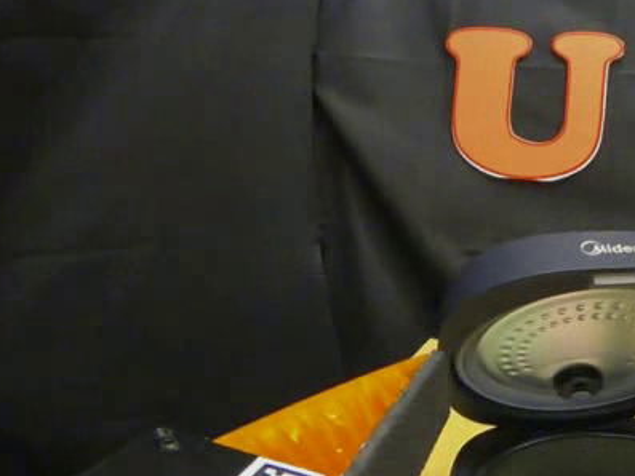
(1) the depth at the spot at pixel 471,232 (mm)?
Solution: About 848 mm.
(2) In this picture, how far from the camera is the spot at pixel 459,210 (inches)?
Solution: About 33.4 in.
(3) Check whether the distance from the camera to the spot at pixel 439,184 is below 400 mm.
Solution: No.
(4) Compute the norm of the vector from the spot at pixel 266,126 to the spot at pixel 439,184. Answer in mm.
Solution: About 321 mm.
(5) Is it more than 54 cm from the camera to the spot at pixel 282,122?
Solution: Yes.
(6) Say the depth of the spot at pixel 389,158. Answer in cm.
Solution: About 88.1 cm.
